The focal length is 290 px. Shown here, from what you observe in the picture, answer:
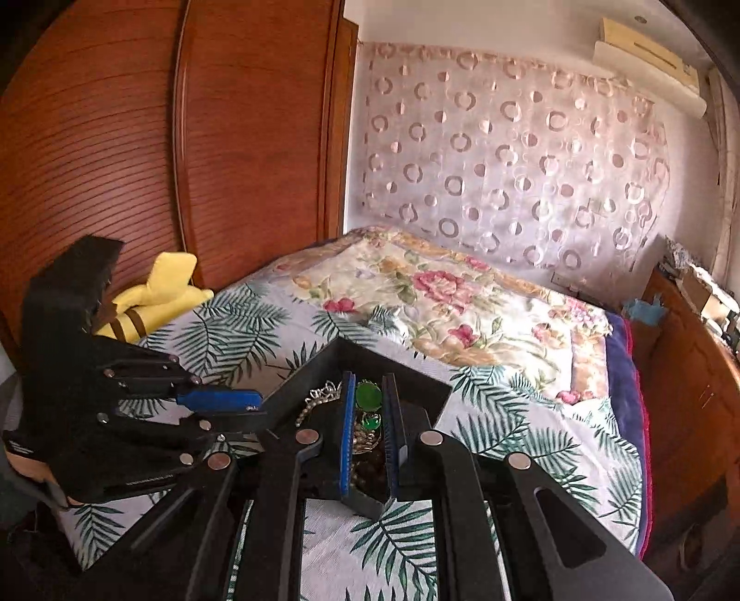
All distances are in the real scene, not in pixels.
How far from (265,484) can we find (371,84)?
240.3cm

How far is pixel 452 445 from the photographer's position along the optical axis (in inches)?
2.92

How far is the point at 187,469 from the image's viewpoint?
101mm

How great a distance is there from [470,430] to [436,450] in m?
0.227

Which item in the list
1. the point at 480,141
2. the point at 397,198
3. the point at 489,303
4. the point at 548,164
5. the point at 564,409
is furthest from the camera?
the point at 397,198

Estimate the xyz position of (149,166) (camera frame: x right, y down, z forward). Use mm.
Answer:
(-648, -430, 568)

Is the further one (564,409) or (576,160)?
(576,160)

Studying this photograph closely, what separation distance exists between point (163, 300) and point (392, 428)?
0.679 meters

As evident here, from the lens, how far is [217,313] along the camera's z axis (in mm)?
399

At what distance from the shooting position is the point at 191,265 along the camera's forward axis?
1.926ft

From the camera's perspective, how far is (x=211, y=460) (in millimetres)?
64

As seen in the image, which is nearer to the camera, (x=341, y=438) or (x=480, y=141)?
(x=341, y=438)

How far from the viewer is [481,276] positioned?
1.207 meters

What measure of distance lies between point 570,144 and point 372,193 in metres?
1.557

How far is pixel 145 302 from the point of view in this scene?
0.512 metres

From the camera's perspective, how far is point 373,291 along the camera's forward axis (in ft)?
3.300

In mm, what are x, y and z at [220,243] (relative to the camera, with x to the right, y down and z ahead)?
(-535, -247, 909)
